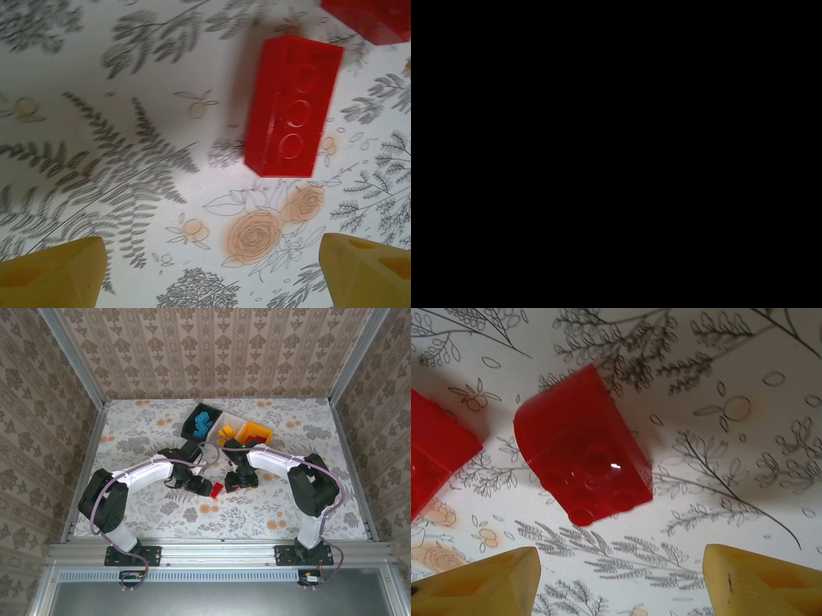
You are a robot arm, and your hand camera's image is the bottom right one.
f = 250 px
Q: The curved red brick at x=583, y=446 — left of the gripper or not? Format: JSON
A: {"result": true}
